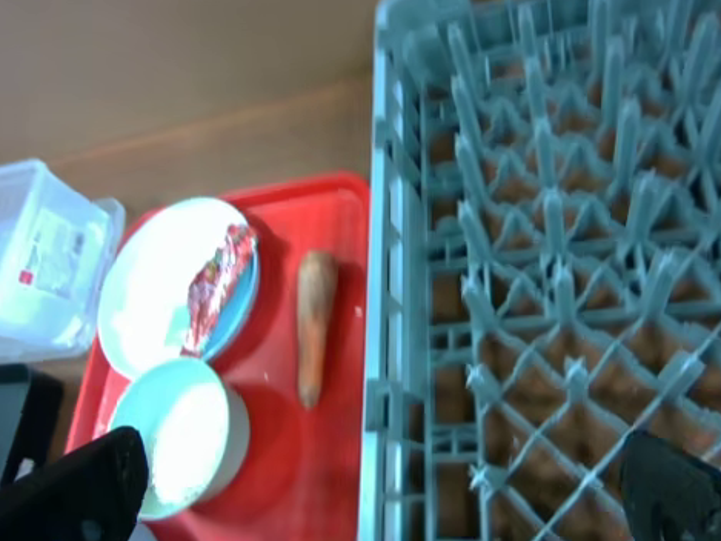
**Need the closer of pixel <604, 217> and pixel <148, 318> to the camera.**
Pixel <604, 217>.

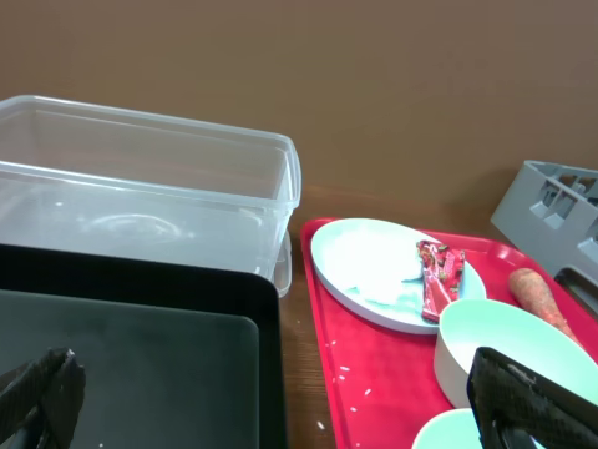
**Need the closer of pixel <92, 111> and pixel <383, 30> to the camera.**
Pixel <92, 111>.

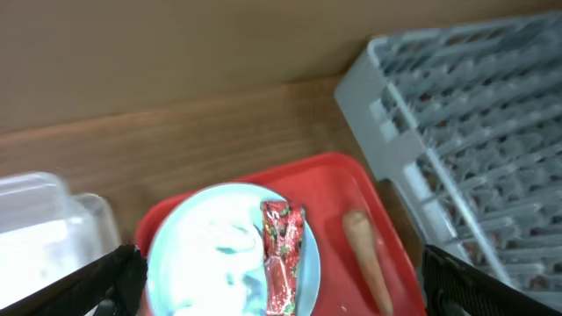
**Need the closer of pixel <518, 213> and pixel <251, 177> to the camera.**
Pixel <251, 177>.

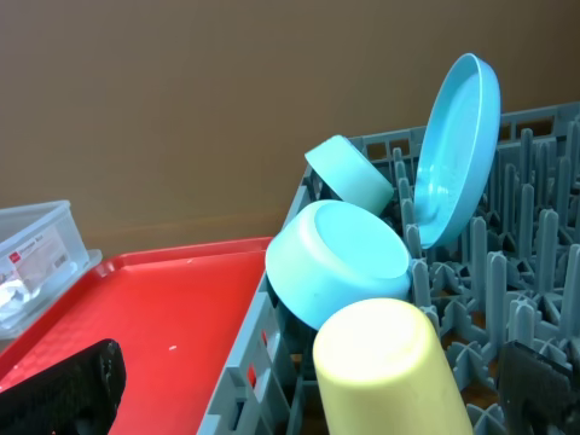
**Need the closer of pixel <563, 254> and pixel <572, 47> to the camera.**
Pixel <563, 254>.

